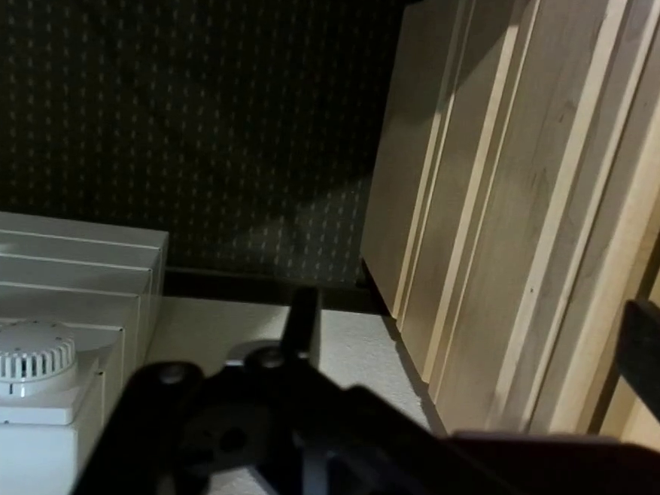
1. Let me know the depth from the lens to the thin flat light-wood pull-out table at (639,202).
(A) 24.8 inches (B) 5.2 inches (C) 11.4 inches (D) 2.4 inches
(C) 11.4 inches
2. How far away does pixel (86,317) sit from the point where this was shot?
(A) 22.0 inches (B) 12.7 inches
(A) 22.0 inches
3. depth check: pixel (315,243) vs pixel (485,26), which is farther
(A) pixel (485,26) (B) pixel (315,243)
(B) pixel (315,243)
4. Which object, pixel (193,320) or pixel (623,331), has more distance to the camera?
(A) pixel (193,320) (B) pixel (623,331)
(A) pixel (193,320)
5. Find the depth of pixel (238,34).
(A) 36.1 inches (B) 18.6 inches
(A) 36.1 inches
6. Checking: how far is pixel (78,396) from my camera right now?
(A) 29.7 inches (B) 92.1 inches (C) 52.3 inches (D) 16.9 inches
(D) 16.9 inches
